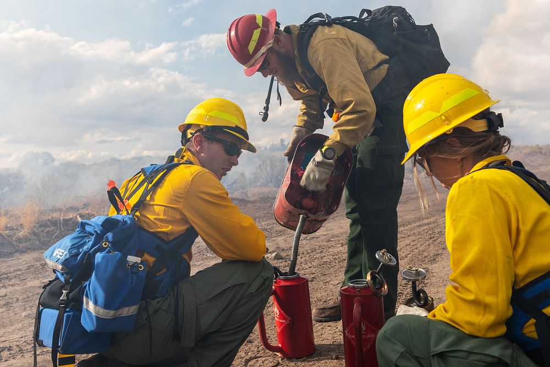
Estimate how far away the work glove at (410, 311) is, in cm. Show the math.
Opposite edges: (396, 312), (428, 313)
Real size ≈ 16.6 cm
Size in pixels = √((428 - 396)² + (313 - 312)²) = 32 px
Focal length ≈ 410 px
Distance from the camera = focal length × real size / size in pixels = 410 × 16.6 / 32 = 212.7 cm
